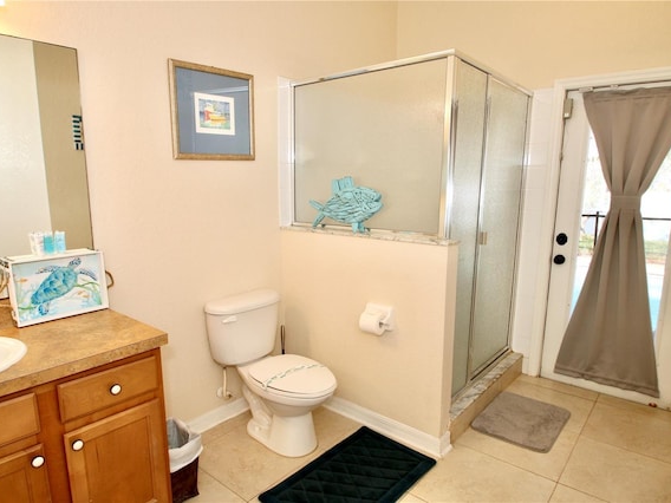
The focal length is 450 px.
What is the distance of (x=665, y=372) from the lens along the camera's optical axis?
2.77 metres

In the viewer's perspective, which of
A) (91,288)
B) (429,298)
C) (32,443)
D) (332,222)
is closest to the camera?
(32,443)

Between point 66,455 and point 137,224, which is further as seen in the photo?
point 137,224

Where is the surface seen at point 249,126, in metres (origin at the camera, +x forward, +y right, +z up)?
(2.46, -0.47, 0.69)

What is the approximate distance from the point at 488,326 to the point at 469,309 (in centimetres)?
42

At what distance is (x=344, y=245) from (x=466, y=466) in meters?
1.27

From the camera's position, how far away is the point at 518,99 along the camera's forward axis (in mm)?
2820

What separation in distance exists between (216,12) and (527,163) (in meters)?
2.13

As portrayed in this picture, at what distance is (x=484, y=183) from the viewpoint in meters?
2.55

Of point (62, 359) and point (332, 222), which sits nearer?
point (62, 359)

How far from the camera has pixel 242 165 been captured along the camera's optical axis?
247 centimetres

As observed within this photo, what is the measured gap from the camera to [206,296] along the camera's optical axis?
2.39 metres

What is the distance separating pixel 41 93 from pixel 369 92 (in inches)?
59.1

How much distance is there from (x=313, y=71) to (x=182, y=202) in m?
1.23

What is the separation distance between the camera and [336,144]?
2.55m

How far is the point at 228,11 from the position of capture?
2.29 meters

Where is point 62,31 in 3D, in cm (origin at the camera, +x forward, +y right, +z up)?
(174, -108, 87)

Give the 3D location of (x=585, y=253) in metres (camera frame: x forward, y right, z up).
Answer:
(2.95, 1.62, -0.01)

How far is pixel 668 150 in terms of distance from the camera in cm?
258

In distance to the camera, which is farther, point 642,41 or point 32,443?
point 642,41

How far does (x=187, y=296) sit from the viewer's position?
2308mm

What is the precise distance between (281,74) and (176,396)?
188 centimetres

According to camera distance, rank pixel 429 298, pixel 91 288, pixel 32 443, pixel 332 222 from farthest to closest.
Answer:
pixel 332 222 → pixel 429 298 → pixel 91 288 → pixel 32 443
